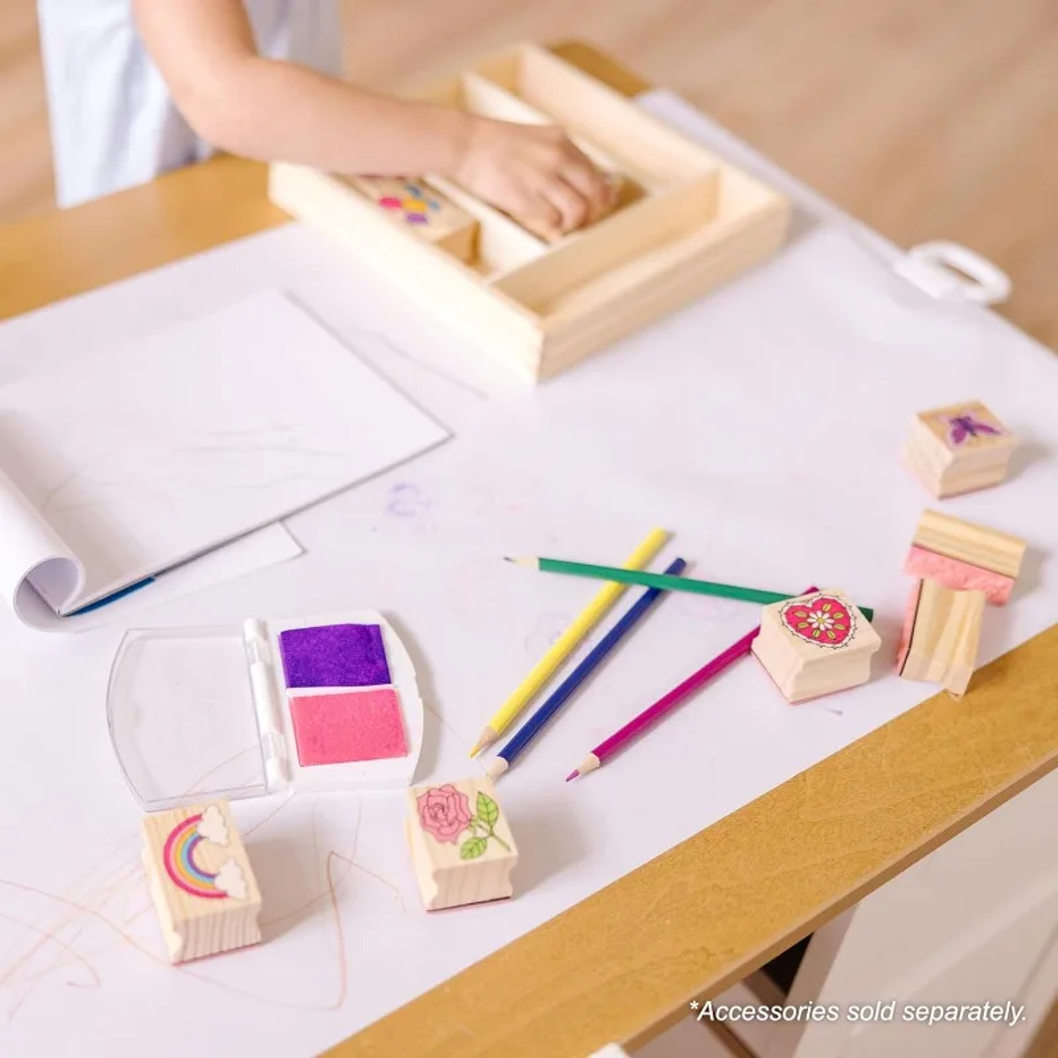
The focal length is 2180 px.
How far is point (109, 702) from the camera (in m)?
0.901
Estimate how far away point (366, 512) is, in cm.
100.1
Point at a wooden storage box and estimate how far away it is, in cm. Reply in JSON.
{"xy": [571, 271], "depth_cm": 111.2}
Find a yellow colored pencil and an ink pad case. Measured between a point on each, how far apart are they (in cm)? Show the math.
Yellow colored pencil: at (569, 643), depth ~ 94.6 cm
Ink pad case: at (263, 709), depth ~ 90.2 cm
Difference in the image plane ~ 13.0 cm
Depth difference = 94.6 - 90.2 = 4.4 cm
Total distance = sqrt(difference in the image plane**2 + depth difference**2) = sqrt(13.0**2 + 4.4**2) = 13.7 cm
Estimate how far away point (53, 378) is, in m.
1.037
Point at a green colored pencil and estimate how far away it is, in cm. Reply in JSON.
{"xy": [660, 581], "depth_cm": 97.4}
